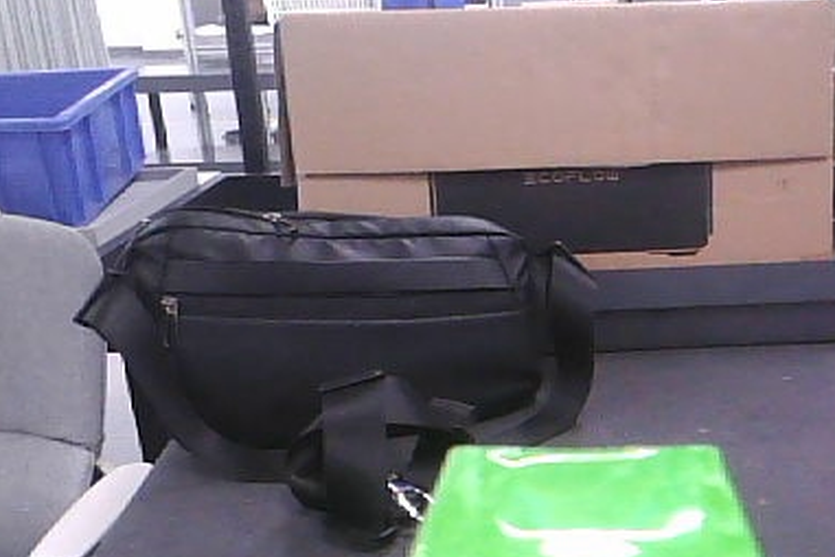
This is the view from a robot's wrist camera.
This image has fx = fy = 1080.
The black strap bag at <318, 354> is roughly 324 mm across.
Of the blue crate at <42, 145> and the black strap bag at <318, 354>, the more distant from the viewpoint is the blue crate.
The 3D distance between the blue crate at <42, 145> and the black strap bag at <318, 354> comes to 863 mm.
